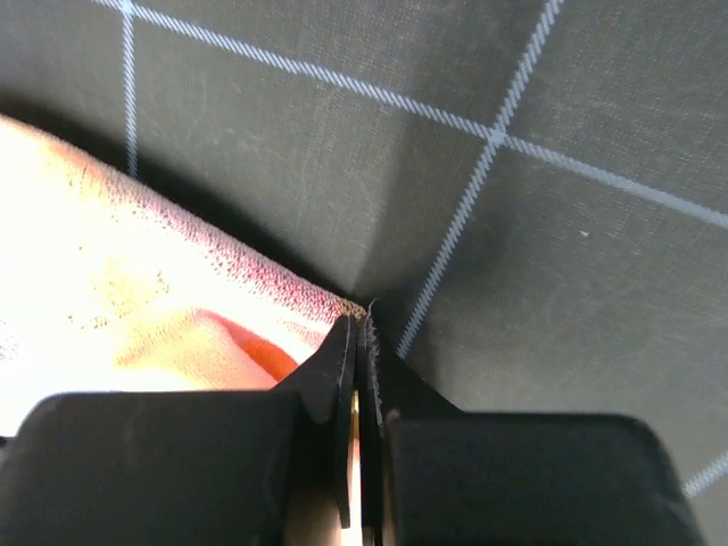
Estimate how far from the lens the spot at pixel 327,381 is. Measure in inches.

Somewhere near 3.4 inches.

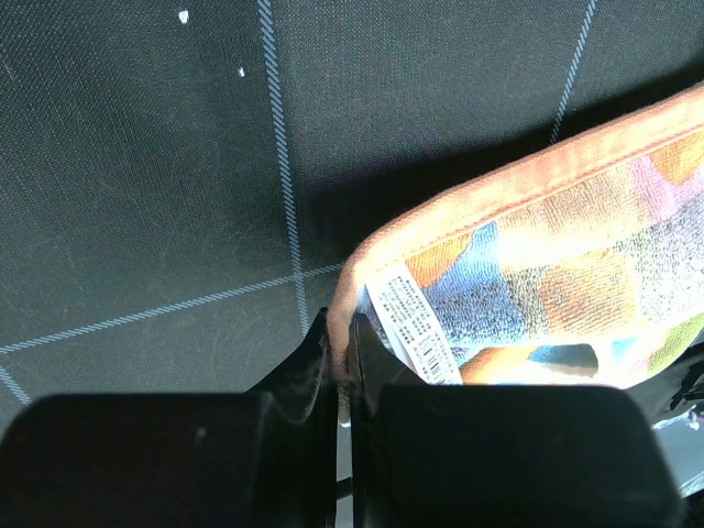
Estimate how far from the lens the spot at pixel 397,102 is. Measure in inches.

Somewhere near 5.3 inches.

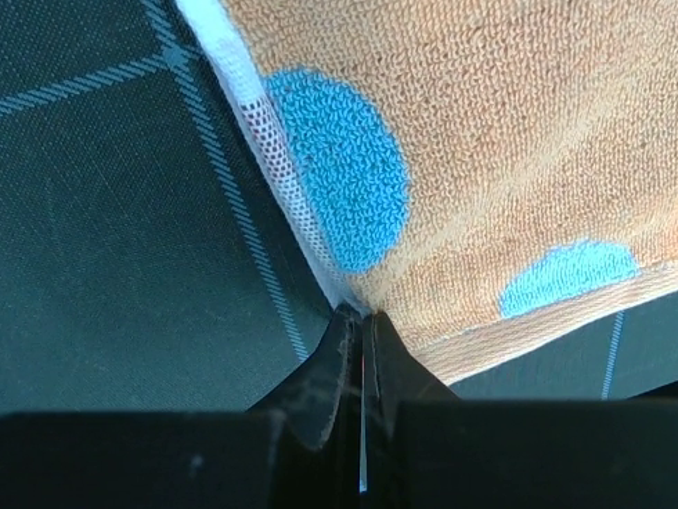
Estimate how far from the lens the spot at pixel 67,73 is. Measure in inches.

Somewhere near 3.9 inches.

